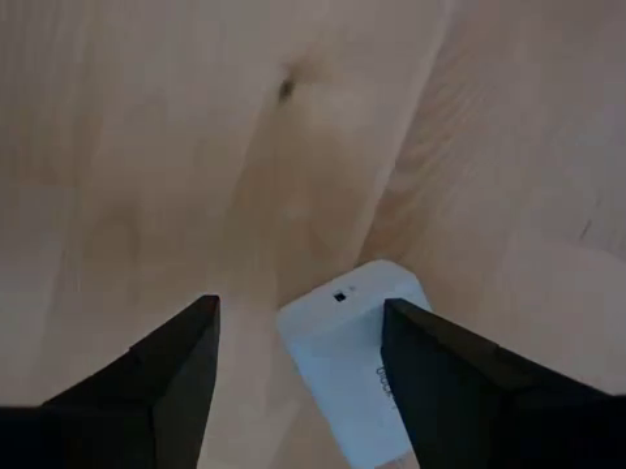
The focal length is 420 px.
Relative to the TCP, is the small white charger block at (334, 360) off to the right? Return JSON.
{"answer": true}
Gripper vs the small white charger block at (334, 360) in the camera picture: move up or move down to point straight at it? Return JSON.
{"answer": "down"}
